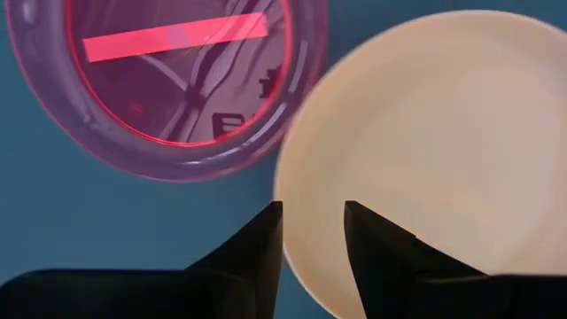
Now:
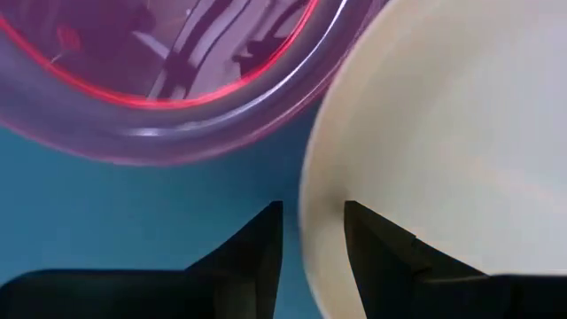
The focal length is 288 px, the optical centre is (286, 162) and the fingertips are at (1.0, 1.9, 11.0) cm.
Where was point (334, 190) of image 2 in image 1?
[296, 195]
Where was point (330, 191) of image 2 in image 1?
[294, 196]
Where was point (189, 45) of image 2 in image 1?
[199, 80]
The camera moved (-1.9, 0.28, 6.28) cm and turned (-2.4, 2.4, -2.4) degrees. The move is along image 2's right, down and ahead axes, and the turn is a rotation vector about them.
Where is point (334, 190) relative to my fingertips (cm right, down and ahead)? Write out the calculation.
In image 1: (296, 195)
Lens distortion: small
Without the rotation = (296, 195) rotated by (2.4, -2.4, 2.4) degrees = (283, 183)
Disparity in x = 283 - 334 = -51 px
Pixels from centre = 283 - 286 = -3 px
Depth = (focal length * move right - pixels from centre * move ahead) / disparity = (288 * (-1.9) - (-3) * 6.28) / (-51) = (-547.2 - (-18.84)) / (-51) = -528.36 / (-51) = 10.4 cm
Right of the camera = (x - centre x) * depth / focal length = (334 - 286) * 10.4 / 288 = 1.7 cm
Down from the camera = (y - centre y) * depth / focal length = (190 - 162) * 10.4 / 288 = 1.0 cm
Offset = (right, down, depth) - fingertips = (1.7, 1.0, 10.4) - (1.0, 1.9, 11.0) = (0.7, -0.9, -0.6) cm
Would the fingertips close on that exact spot? maybe
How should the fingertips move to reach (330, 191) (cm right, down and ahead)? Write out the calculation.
In image 1: (294, 196)
Lens distortion: small
Without the rotation = (294, 196) rotated by (2.4, -2.4, 2.4) degrees = (281, 184)
Disparity in x = 281 - 330 = -49 px
Pixels from centre = 281 - 286 = -5 px
Depth = (focal length * move right - pixels from centre * move ahead) / disparity = (288 * (-1.9) - (-5) * 6.28) / (-49) = (-547.2 - (-31.4)) / (-49) = -515.8 / (-49) = 10.5 cm
Right of the camera = (x - centre x) * depth / focal length = (330 - 286) * 10.5 / 288 = 1.6 cm
Down from the camera = (y - centre y) * depth / focal length = (191 - 162) * 10.5 / 288 = 1.1 cm
Offset = (right, down, depth) - fingertips = (1.6, 1.1, 10.5) - (1.0, 1.9, 11.0) = (0.6, -0.8, -0.5) cm
Would the fingertips close on that exact spot? yes
